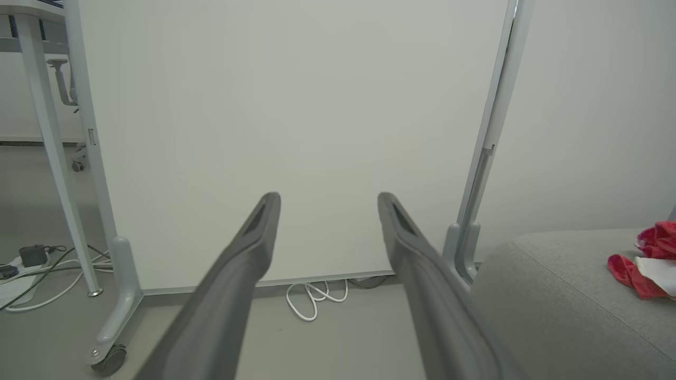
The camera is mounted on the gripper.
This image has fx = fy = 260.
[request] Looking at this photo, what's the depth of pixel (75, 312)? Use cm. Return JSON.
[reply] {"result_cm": 70.5}
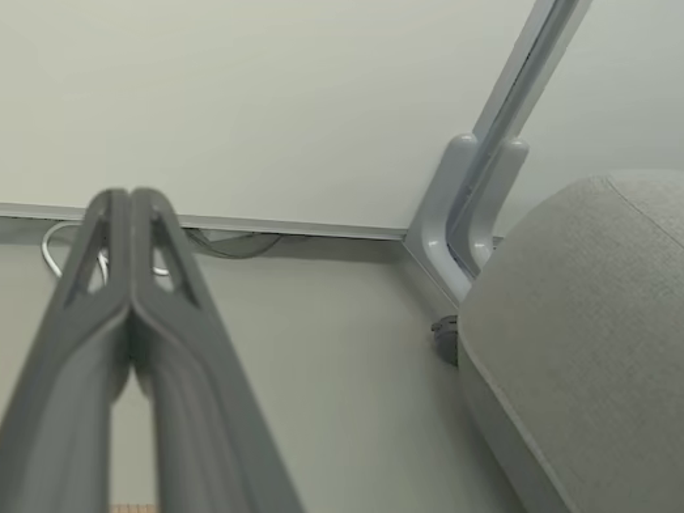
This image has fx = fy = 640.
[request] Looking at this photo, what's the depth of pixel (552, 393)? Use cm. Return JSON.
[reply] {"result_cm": 66.3}
